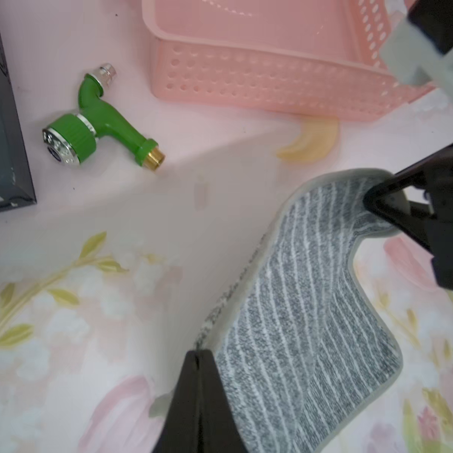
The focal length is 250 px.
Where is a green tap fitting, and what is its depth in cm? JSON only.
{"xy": [71, 134], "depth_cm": 21.2}
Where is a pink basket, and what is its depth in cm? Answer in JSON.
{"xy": [280, 55], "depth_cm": 23.2}
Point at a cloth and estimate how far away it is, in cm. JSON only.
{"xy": [303, 345], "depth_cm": 20.2}
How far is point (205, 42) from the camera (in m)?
0.21
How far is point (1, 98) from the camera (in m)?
0.20
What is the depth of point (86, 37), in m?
0.28
